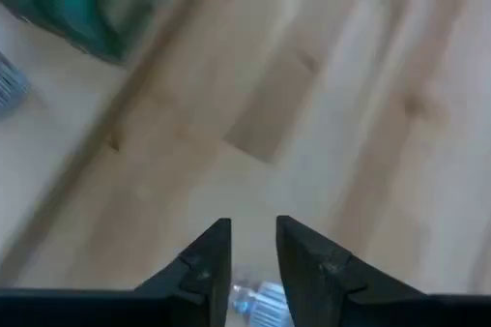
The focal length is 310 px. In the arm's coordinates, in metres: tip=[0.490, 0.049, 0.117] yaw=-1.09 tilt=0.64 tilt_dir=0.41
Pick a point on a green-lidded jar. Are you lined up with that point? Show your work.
Green-lidded jar: pixel (101, 24)
Going straight down, the gripper lands at: (226, 251)
Offset right in the picture ≈ -0.075 m
Offset up in the picture ≈ 0.116 m
Picture right, in the arm's axes = (cos(yaw), sin(yaw)) = (cos(-1.09), sin(-1.09)) = (0.462, -0.887)
Picture up, in the arm's axes = (-sin(yaw), cos(yaw)) = (0.887, 0.462)
Move = offset right · picture right + offset up · picture up = -0.075 · (0.462, -0.887) + 0.116 · (0.887, 0.462) = (0.068, 0.120) m
Goal = tip + move = (0.490, 0.049) + (0.068, 0.120) = (0.558, 0.169) m
Distance to move = √(0.068² + 0.120²) = 0.138 m
Lined up (within 0.02 m)? 0.138 ≥ 0.02, so no
